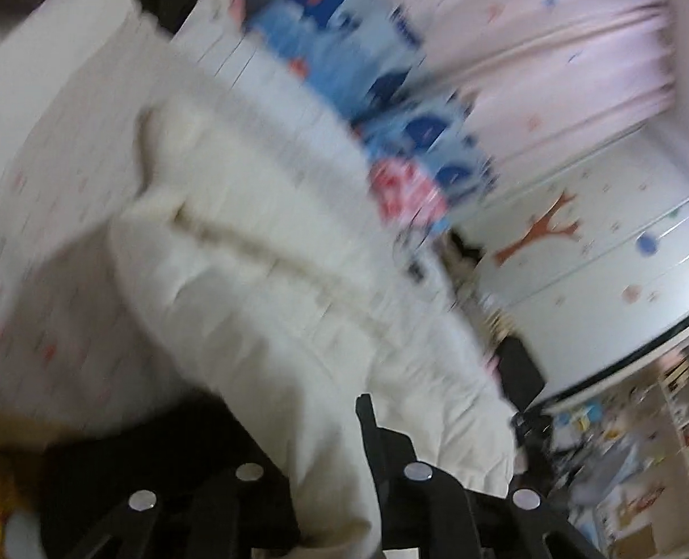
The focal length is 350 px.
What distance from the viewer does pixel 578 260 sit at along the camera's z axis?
1.52m

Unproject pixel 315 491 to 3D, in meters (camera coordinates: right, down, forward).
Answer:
(-0.006, 0.048, 0.068)

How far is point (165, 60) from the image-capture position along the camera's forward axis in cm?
47.9

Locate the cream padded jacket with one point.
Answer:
[242, 292]

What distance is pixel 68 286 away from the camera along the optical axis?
188 millimetres

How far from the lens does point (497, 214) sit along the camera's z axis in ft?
6.06

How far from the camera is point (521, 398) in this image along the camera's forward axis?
1298mm

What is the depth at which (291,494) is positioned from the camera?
70 millimetres

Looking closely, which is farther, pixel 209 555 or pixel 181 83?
pixel 181 83

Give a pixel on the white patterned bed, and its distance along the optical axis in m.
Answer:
(72, 328), 0.186 m

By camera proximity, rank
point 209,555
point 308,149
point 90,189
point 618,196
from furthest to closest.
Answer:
point 618,196 → point 308,149 → point 90,189 → point 209,555

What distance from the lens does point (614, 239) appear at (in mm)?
1418

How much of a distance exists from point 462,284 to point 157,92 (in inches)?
46.78

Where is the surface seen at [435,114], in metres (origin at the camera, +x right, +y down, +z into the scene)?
(0.353, -0.645, 1.214)

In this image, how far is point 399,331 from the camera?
0.68 m

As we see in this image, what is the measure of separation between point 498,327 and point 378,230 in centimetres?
96.6

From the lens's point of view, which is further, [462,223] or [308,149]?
[462,223]

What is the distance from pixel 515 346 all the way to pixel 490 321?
0.573ft

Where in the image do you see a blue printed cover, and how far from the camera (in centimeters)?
[333, 20], 93.7 centimeters

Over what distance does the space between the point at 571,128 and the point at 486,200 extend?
0.66 meters
